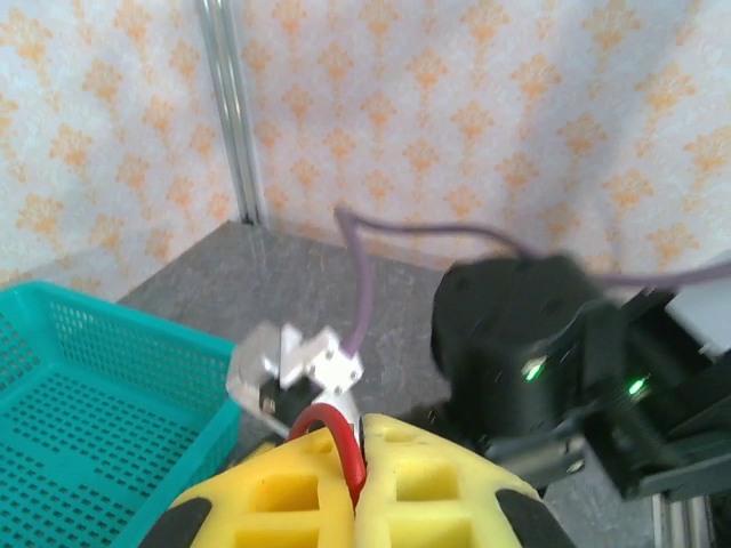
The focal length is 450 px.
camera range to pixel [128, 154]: 636mm.
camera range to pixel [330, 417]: 80mm.
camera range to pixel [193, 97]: 712mm.
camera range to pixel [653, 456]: 189mm.
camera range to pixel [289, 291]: 672mm.
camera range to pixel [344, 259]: 738mm.
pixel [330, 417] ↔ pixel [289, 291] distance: 601mm.
